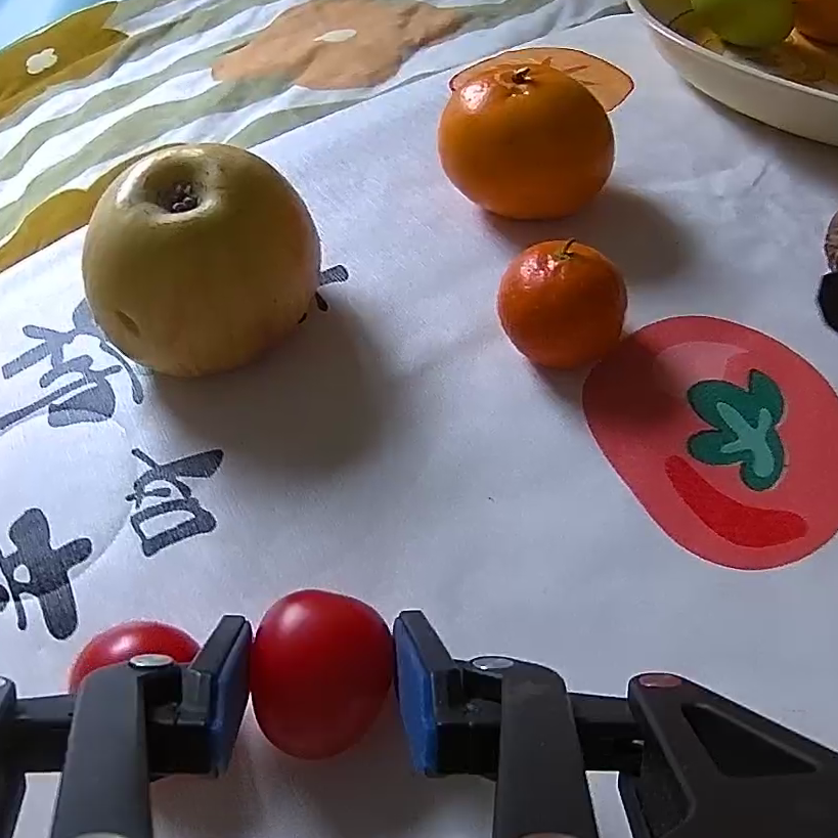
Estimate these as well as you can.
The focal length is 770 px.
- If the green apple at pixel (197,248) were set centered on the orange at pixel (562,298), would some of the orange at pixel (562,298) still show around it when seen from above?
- no
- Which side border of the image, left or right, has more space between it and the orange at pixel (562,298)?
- left
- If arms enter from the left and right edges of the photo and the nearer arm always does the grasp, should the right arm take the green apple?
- no
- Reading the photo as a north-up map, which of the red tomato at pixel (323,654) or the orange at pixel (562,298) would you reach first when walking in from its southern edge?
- the red tomato
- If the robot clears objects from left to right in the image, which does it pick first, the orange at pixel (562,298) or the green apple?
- the green apple
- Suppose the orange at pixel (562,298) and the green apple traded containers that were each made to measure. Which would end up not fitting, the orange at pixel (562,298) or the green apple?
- the green apple
